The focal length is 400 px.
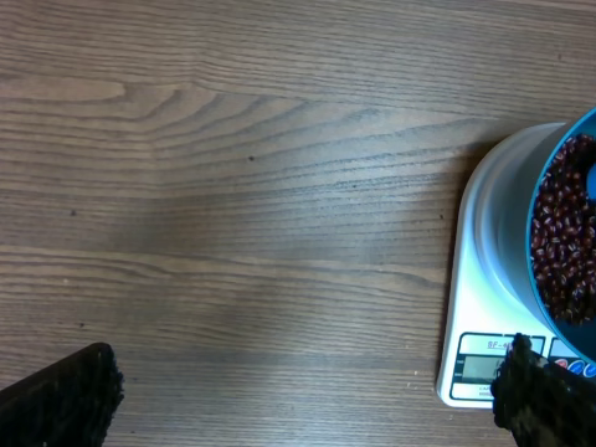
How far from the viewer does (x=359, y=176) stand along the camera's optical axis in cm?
30.6

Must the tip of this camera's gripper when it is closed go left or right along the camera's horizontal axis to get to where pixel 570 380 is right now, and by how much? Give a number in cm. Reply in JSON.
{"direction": "right", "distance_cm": 4.8}

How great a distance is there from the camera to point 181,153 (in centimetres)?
30.0

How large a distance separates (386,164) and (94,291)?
0.775 feet

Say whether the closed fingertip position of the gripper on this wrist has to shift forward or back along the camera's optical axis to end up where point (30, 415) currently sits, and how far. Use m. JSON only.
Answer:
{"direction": "back", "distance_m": 0.025}

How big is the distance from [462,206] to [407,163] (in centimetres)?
5.3

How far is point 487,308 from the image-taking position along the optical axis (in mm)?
294

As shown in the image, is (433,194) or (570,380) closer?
(570,380)

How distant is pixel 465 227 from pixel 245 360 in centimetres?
19.3

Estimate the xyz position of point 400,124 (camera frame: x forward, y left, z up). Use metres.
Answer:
(0.307, -0.079, 0.076)

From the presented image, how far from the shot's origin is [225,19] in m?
0.298

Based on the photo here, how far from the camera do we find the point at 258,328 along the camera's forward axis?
0.307 metres

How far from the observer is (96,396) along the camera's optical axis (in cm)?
8.9

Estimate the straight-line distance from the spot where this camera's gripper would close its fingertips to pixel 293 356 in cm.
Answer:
22.5

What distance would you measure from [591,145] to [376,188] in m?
0.143

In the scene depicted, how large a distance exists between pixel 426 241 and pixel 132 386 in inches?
9.77

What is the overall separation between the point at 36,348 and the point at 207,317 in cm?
12.5

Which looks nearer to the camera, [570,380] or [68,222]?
[570,380]

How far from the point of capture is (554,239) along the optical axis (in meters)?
0.254

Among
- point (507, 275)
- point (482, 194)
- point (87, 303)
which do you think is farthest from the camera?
point (87, 303)

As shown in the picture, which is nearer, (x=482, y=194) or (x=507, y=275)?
(x=507, y=275)

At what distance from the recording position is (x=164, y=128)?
29.9 centimetres

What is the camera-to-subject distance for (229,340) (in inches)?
12.05

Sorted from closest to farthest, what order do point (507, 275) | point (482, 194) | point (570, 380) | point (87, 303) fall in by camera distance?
1. point (570, 380)
2. point (507, 275)
3. point (482, 194)
4. point (87, 303)

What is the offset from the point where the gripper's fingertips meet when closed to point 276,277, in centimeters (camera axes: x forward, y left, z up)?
(21.1, 1.9, -0.7)

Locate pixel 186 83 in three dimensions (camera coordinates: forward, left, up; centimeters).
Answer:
(29.8, 8.1, 10.2)

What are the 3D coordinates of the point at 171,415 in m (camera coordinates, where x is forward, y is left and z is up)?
(0.306, 0.095, -0.145)
